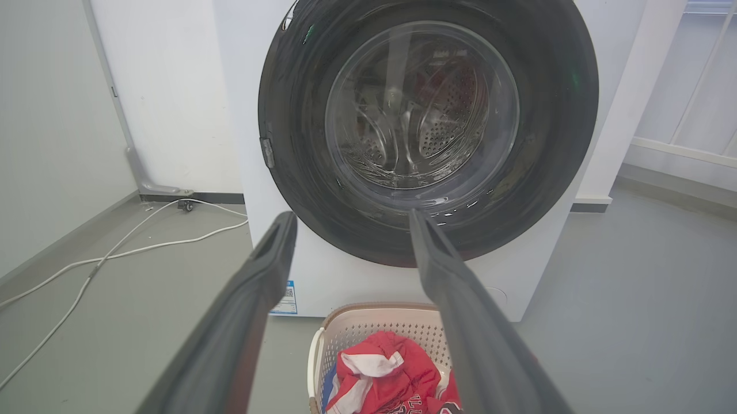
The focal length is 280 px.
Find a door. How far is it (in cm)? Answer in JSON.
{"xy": [288, 115], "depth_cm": 42.1}
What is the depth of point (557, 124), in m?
0.402
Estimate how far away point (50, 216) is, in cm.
79.9
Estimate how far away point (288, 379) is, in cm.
56.5
